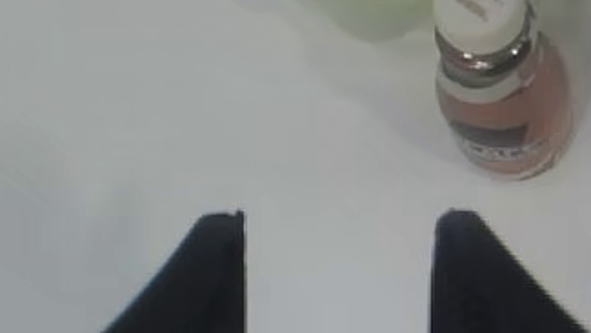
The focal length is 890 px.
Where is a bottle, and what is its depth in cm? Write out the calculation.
Position in the image: (502, 80)
Endpoints: (438, 99), (552, 42)
Size in the image = sqrt((552 - 438)**2 + (99 - 42)**2) = 127 px
Actual size ~ 5.2 cm
Depth = focal length * actual size / size in the image = 890 * 5.2 / 127 = 36.4 cm
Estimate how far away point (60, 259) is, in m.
0.504
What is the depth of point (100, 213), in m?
0.507
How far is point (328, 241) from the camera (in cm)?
46.3
